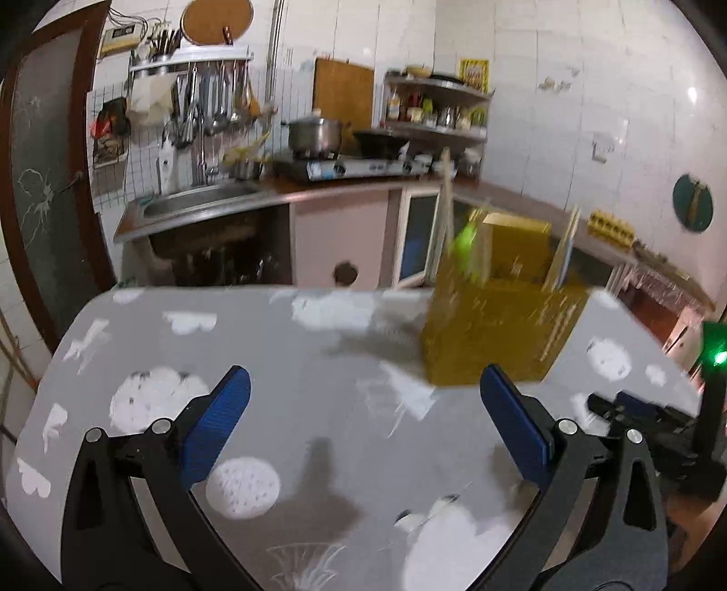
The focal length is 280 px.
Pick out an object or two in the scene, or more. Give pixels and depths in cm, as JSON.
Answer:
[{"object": "table", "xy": [318, 409], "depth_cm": 24.1}, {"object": "yellow perforated utensil holder", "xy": [495, 328], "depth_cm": 23.4}, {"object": "kitchen counter", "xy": [326, 193], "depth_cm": 100.1}]

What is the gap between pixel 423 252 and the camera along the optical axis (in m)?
1.65

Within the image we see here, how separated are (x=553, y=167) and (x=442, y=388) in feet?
5.92

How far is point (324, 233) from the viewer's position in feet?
3.79

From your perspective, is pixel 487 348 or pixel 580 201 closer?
pixel 487 348

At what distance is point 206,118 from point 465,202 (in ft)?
4.49

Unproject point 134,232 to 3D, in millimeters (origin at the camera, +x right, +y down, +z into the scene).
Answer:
(-665, -165, 602)

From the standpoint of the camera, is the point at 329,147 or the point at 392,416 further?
the point at 329,147

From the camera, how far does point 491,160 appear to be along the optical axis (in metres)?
1.70

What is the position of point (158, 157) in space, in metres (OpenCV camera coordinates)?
(-0.941, -0.605, 0.927)

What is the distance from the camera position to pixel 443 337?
9.96 inches

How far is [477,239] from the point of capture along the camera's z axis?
0.19 meters

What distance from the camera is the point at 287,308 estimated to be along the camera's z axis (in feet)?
1.17

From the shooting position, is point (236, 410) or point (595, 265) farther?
point (595, 265)

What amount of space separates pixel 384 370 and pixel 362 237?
1.09m

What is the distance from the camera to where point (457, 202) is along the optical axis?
1435mm

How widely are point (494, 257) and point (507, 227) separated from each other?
36 mm

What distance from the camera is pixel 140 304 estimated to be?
32.1 cm
